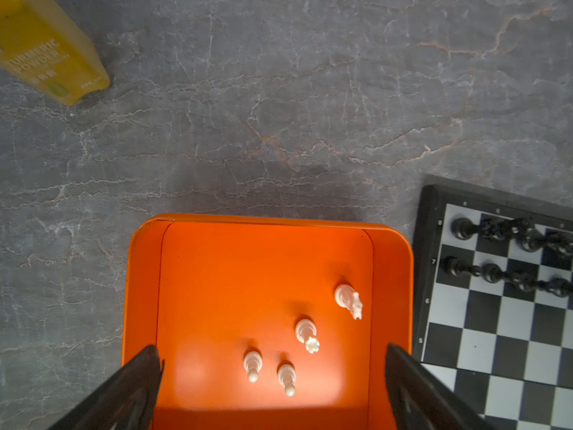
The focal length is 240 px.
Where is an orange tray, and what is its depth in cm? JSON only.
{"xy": [226, 278], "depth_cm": 20.4}
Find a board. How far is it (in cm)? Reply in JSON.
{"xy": [520, 351], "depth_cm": 21.0}
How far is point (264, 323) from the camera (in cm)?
20.6
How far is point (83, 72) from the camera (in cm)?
17.6
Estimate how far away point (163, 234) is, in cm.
19.9
